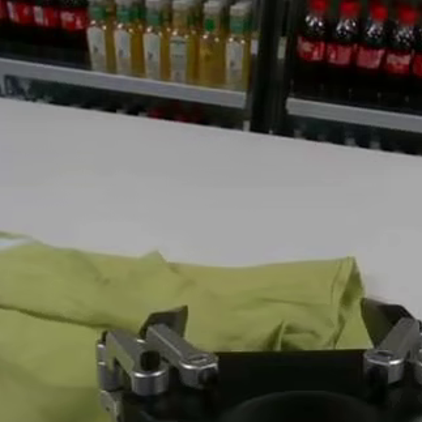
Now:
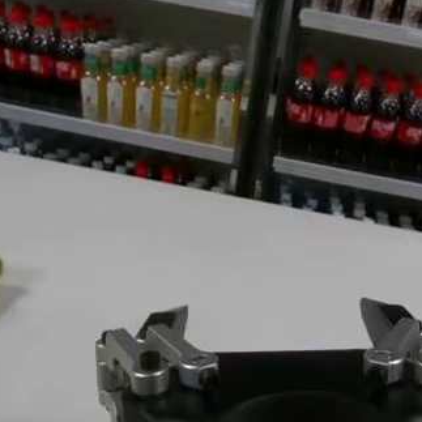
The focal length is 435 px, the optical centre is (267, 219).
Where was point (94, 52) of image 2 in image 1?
[98, 0]
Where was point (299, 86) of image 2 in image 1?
[310, 23]
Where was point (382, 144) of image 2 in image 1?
[397, 79]
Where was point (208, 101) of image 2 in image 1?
[217, 44]
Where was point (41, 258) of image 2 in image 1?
[69, 195]
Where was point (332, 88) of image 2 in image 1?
[344, 22]
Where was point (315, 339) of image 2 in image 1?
[339, 258]
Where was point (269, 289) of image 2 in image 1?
[292, 216]
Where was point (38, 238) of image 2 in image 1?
[64, 178]
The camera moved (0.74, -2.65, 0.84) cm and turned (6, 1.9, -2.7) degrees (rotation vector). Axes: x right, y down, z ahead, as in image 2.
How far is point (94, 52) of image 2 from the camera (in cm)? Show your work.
Match in image 1: (98, 0)
Lens distortion: small
Corrected for the turn = (98, 0) rotated by (-6, -1.9, 2.7) degrees = (99, 44)
Disparity in y = 44 - 52 = -8 px, too small to triangulate
Depth by eye ≈ 109.4 cm
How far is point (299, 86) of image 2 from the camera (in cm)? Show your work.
Match in image 1: (310, 23)
Lens distortion: small
Corrected for the turn = (310, 23) rotated by (-6, -1.9, 2.7) degrees = (302, 78)
Disparity in y = 78 - 86 = -8 px, too small to triangulate
Depth by eye ≈ 105.9 cm
